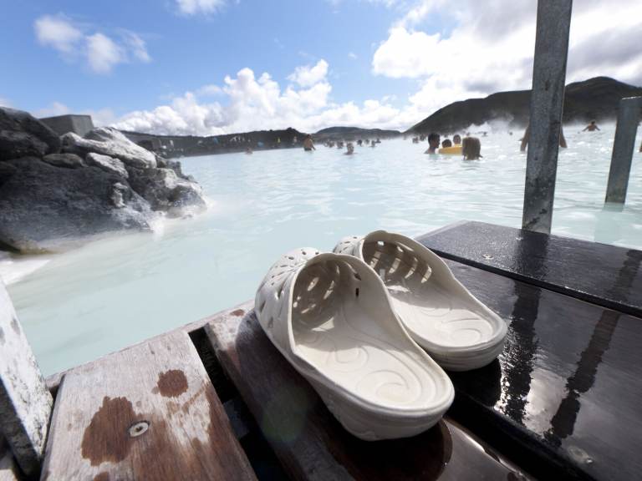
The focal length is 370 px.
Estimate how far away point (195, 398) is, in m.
0.379
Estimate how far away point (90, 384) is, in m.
0.394
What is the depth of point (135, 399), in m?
0.381
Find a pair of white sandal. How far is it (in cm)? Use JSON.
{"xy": [378, 331], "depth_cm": 39.0}
